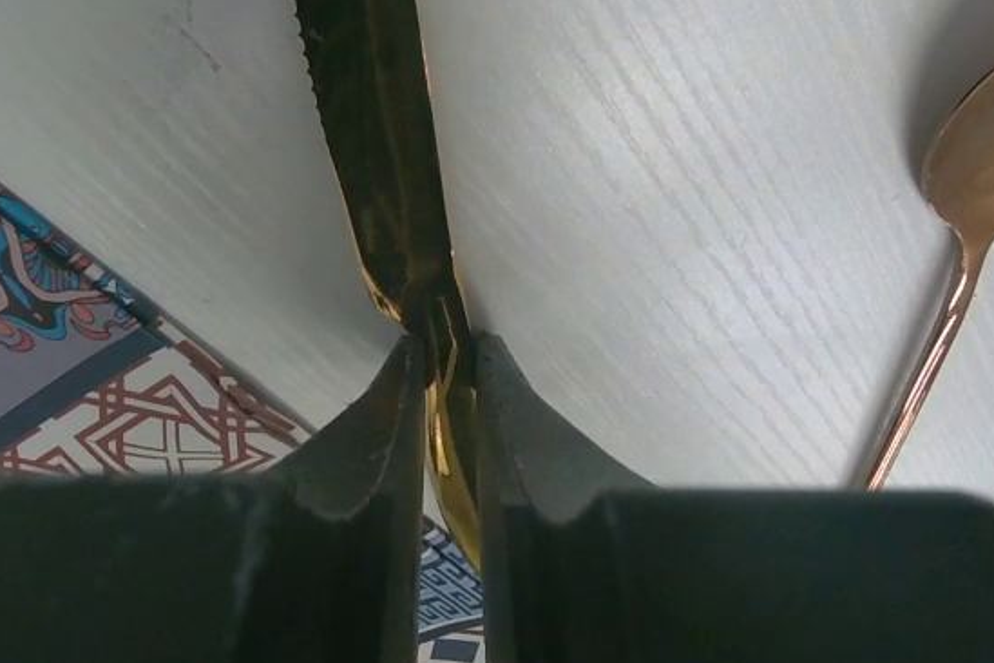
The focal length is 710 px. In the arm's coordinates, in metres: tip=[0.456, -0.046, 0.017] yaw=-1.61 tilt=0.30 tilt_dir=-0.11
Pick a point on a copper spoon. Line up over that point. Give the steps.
Copper spoon: at (982, 158)
Where the gripper would land: (451, 346)
Offset right in the picture ~ 0.089 m
Offset up in the picture ~ 0.046 m
Picture right, in the arm's axes = (cos(yaw), sin(yaw)) = (cos(-1.61), sin(-1.61)) = (-0.039, -0.999)
Picture up, in the arm's axes = (-sin(yaw), cos(yaw)) = (0.999, -0.039)
Move = offset right * picture right + offset up * picture up = 0.089 * (-0.039, -0.999) + 0.046 * (0.999, -0.039) = (0.042, -0.091) m
New position = tip + move = (0.456, -0.046) + (0.042, -0.091) = (0.498, -0.137) m
Length of the move = sqrt(0.042**2 + (-0.091)**2) = 0.100 m
Lined up before the move (within 0.02 m)? 0.100 >= 0.02, so no
